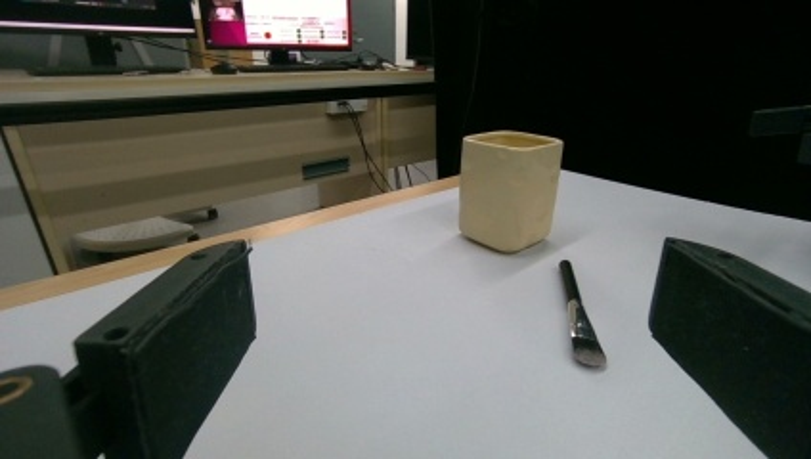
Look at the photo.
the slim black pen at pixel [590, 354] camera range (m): 0.271
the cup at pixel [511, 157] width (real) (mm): 97
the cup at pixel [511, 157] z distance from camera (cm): 38.1
